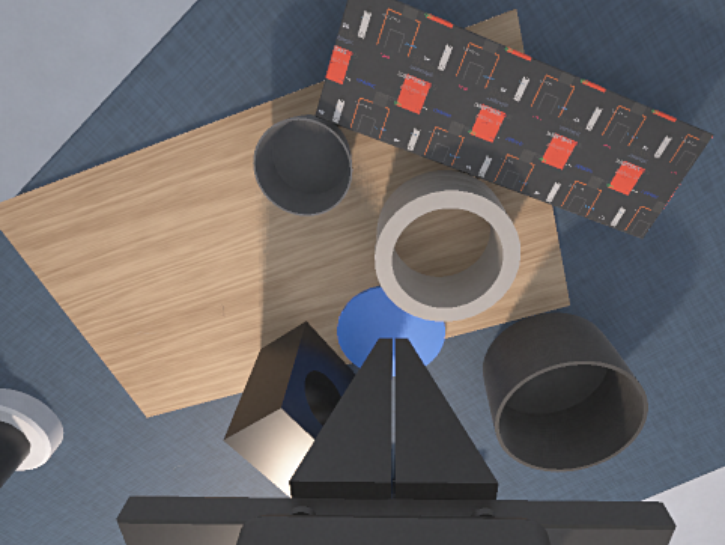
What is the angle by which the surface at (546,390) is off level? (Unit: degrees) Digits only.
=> 0
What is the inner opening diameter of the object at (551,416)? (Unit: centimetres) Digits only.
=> 11.1
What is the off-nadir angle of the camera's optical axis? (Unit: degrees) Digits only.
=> 28
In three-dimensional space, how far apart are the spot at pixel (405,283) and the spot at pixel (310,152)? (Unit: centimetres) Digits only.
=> 11.5
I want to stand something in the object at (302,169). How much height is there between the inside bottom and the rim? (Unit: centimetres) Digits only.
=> 3.3
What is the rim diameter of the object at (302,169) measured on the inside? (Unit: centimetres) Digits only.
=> 6.1
